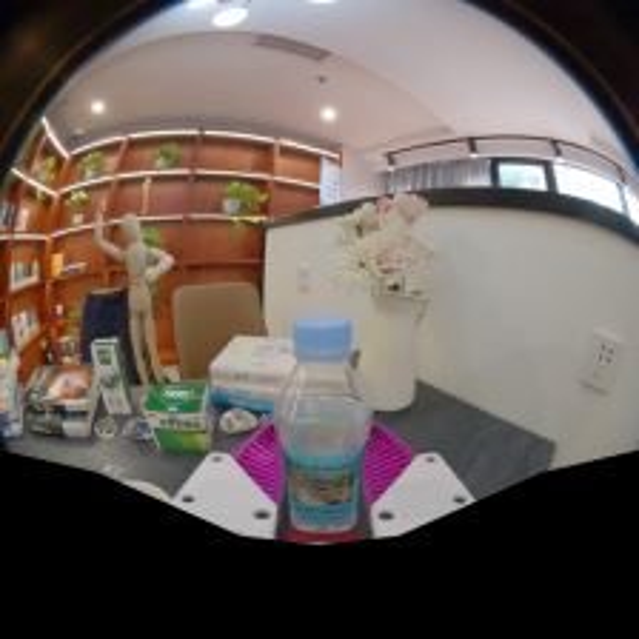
- Width across the white vase located at (386, 363), please.
- Best guess: 9.5 cm.
- How far apart are the bottle located at (329, 474) and the white vase located at (386, 363) in real space, point to point?
- Somewhere around 31.1 cm.
